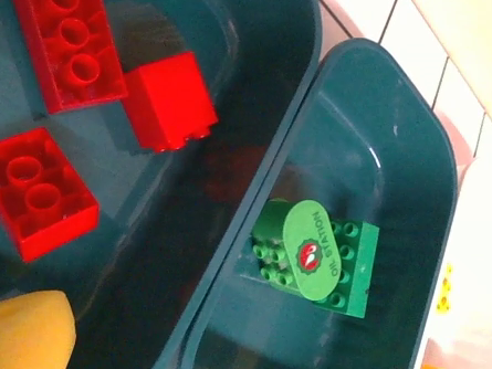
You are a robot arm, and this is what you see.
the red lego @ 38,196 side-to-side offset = left: 0.10 m
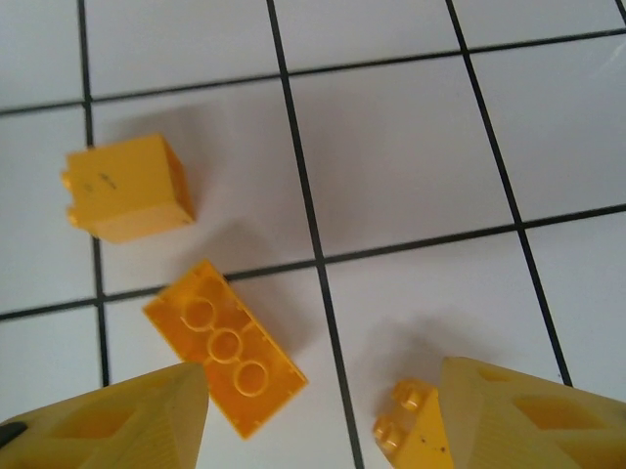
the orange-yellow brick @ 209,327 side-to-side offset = left: 0.04 m
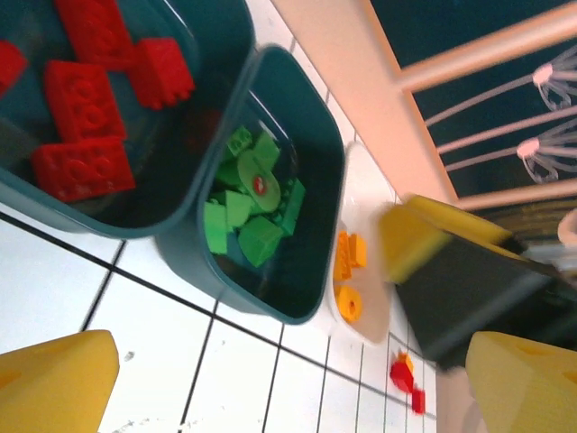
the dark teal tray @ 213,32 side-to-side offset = left: 0.07 m
